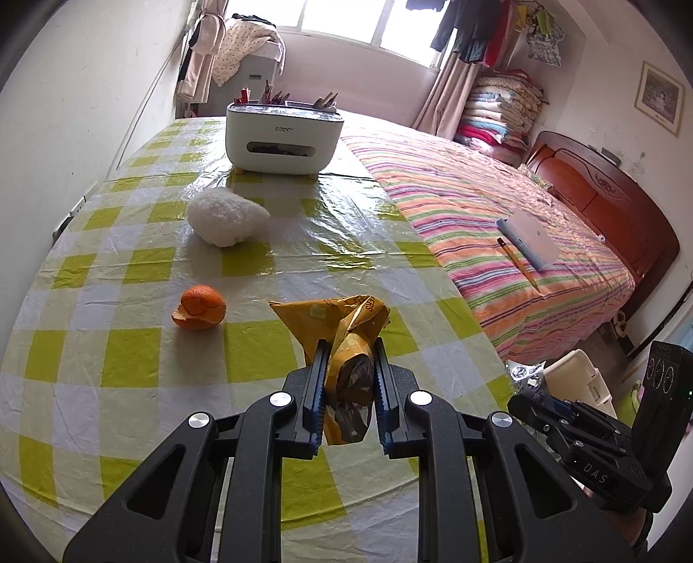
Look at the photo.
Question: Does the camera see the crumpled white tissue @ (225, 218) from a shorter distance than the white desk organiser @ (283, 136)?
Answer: Yep

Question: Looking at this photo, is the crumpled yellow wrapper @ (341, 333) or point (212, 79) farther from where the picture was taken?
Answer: Point (212, 79)

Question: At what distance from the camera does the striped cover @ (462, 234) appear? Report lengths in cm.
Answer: About 44.1 centimeters

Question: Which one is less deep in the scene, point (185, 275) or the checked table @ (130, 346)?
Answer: The checked table @ (130, 346)

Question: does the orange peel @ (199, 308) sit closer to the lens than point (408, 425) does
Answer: Nope

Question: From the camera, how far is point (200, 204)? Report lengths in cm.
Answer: About 24.8 centimeters

